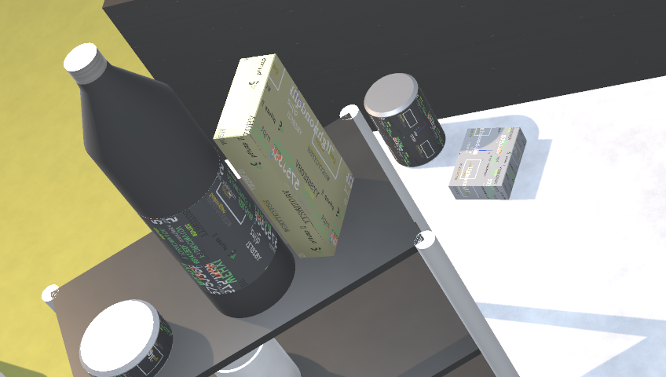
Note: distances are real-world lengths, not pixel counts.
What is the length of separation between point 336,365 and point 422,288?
120mm

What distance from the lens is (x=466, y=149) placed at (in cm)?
178.3

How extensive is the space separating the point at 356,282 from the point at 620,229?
0.487 meters

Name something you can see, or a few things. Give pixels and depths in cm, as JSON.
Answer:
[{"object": "box", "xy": [285, 156], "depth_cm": 123.2}]

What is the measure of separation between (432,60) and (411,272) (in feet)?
1.683

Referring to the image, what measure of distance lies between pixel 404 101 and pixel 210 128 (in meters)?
0.429

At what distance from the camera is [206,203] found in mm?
1194

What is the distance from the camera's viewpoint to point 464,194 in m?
1.761

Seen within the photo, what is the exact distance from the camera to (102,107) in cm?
112.3

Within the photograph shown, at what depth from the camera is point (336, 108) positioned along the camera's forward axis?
2026 mm

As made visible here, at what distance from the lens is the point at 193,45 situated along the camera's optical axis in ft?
6.428

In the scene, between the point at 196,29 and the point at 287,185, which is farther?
the point at 196,29

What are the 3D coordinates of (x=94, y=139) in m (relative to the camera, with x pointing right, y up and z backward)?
(-0.193, 0.040, -1.141)

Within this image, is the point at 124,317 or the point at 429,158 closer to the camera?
the point at 124,317

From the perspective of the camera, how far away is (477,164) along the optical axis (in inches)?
69.28

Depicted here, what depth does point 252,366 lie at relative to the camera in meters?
1.387

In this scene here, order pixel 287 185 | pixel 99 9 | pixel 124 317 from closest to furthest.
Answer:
pixel 287 185 → pixel 124 317 → pixel 99 9

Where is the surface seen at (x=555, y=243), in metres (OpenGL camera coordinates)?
(0.264, -0.066, -1.668)
